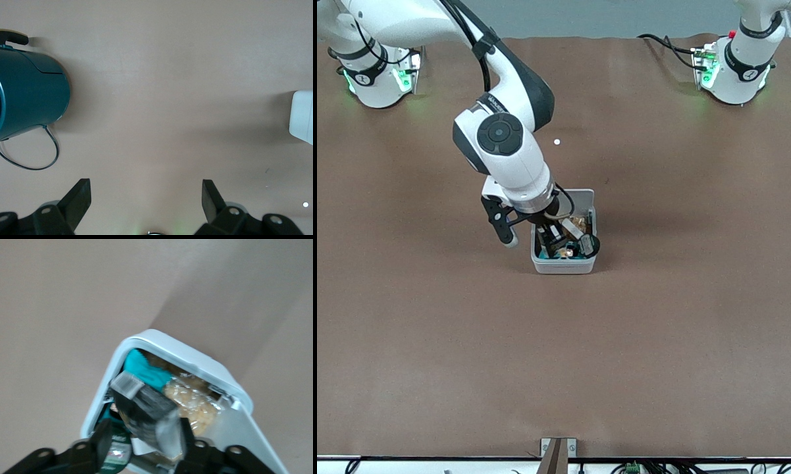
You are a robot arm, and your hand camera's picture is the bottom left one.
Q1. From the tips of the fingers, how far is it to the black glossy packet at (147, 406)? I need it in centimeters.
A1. 2.2

